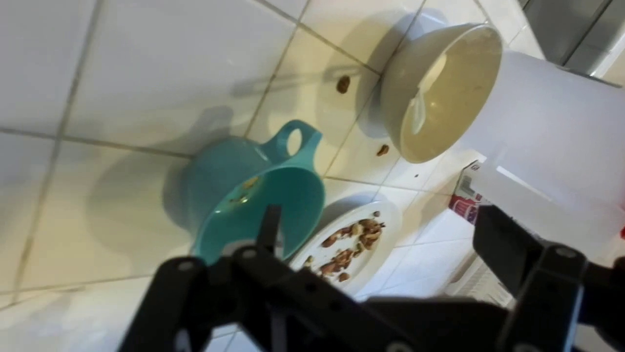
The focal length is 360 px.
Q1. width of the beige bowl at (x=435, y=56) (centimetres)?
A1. Probably around 11.2 centimetres.

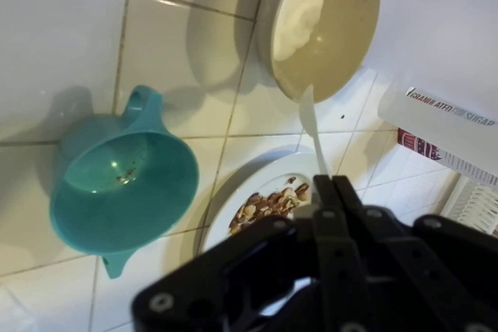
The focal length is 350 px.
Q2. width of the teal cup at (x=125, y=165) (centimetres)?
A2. Probably around 8.9 centimetres.

